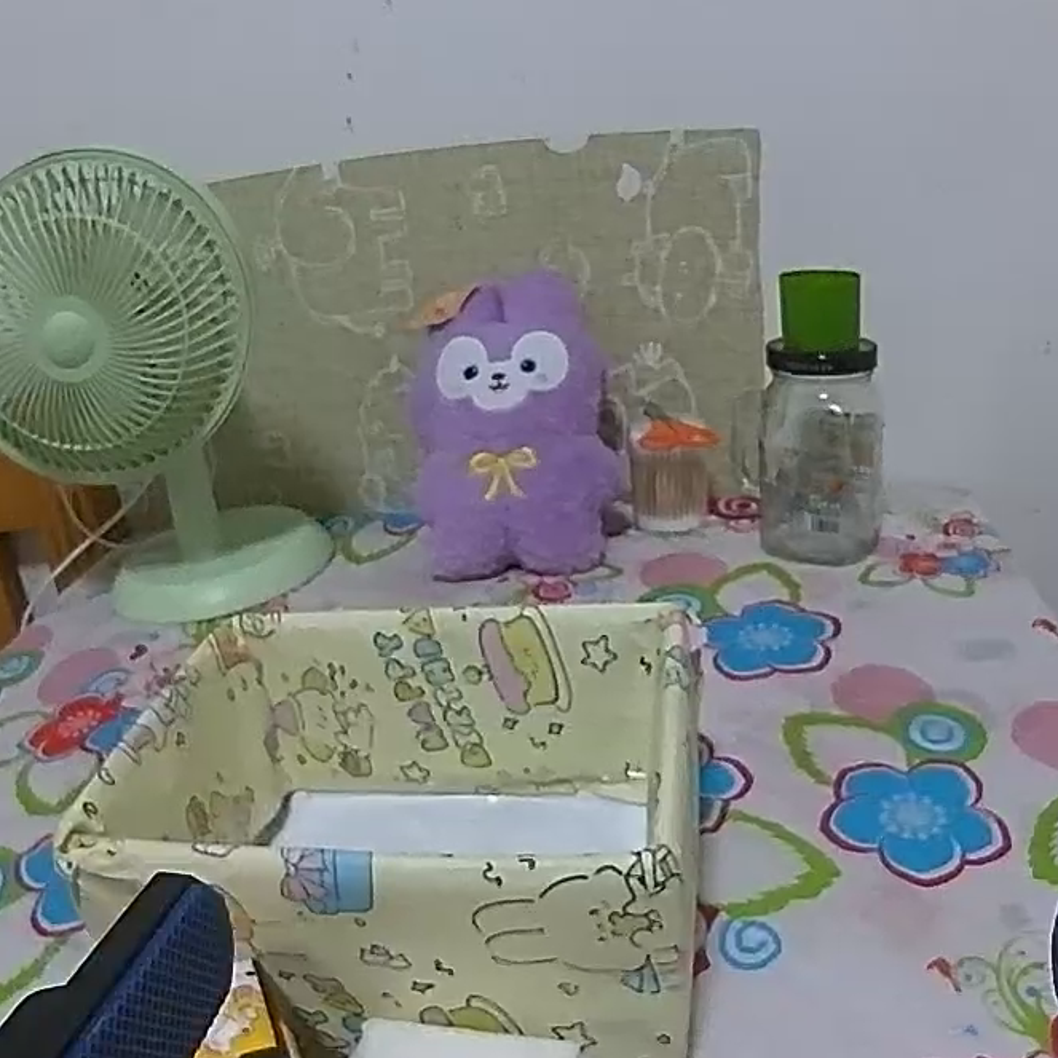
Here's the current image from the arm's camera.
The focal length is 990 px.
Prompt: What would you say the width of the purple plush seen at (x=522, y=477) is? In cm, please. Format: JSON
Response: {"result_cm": 12.3}

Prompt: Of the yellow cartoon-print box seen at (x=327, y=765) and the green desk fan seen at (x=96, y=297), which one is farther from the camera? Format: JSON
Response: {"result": "green desk fan"}

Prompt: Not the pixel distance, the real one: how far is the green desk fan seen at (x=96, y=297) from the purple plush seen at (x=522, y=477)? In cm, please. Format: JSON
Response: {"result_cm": 29.0}

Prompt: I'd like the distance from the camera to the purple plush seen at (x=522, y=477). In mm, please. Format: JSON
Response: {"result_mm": 622}

